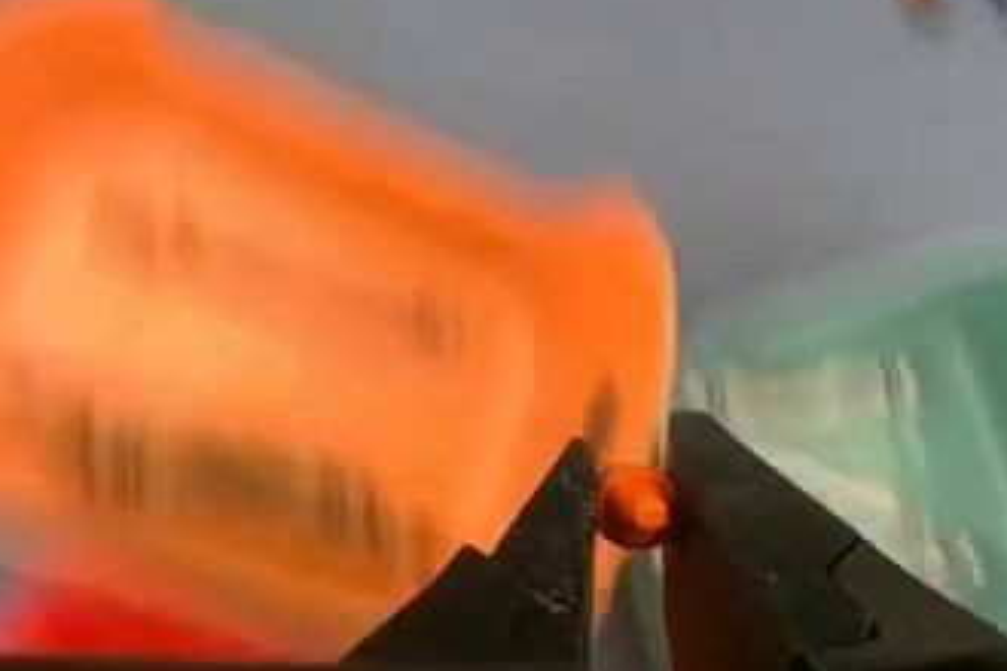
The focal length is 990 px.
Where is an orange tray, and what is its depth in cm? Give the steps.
Location: (218, 343)
Endpoints: (113, 586), (353, 99)
Apparent size = sqrt((353 - 113)^2 + (586 - 99)^2) = 543 px
True size ≈ 13.4 cm
Distance = focal length * true size / apparent size = 990 * 13.4 / 543 = 24.4 cm
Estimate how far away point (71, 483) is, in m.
0.217
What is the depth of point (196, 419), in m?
0.232
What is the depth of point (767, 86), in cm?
31.1
